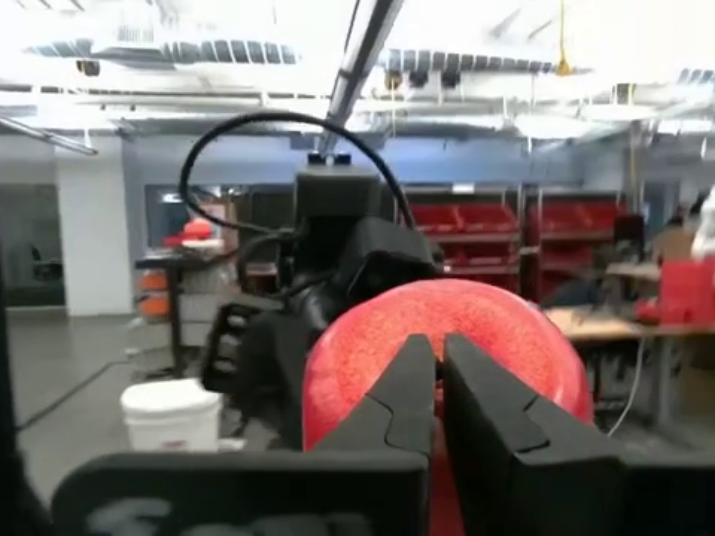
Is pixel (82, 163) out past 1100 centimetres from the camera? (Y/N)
N

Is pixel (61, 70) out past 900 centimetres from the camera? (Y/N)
N

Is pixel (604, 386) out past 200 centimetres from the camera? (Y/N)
Y

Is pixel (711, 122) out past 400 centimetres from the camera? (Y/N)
Y

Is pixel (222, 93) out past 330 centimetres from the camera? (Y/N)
Y

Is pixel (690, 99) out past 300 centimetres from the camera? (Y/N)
Y

